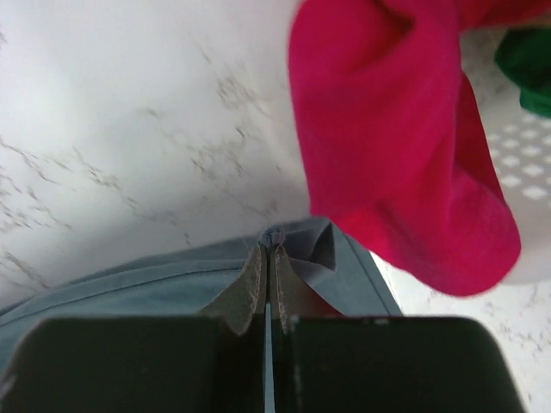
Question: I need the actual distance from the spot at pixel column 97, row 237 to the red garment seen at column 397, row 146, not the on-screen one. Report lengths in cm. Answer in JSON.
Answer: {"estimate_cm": 21.6}

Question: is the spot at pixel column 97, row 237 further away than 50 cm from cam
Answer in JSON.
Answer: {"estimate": false}

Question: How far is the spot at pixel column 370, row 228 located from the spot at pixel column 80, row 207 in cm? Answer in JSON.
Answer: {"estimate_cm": 20.2}

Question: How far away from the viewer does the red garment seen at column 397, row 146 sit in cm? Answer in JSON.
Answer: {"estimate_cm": 9.9}

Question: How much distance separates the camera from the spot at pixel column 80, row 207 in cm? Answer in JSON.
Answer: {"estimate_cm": 23.3}

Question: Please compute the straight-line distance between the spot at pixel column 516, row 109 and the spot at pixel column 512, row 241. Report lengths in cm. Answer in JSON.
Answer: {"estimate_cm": 12.8}

